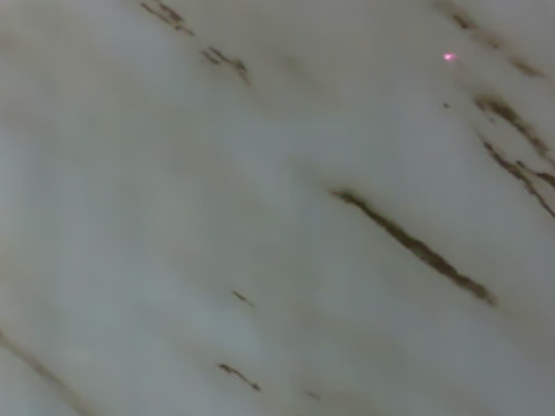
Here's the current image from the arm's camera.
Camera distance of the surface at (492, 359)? 44.9 centimeters
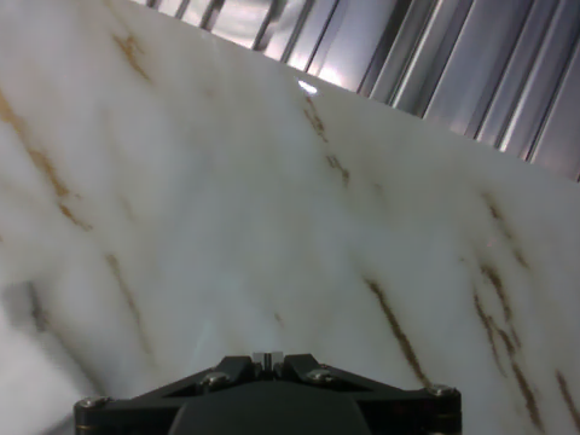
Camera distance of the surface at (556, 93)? 39.0 centimeters
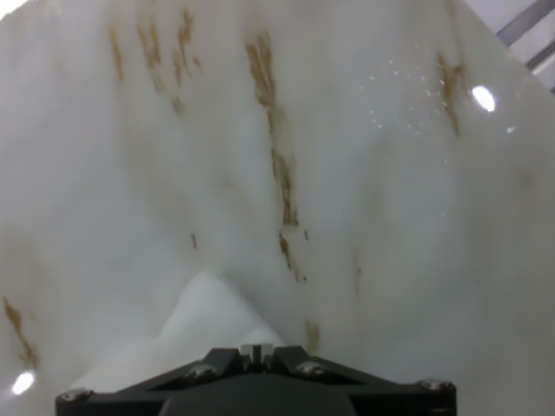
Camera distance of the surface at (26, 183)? 29.1 centimeters
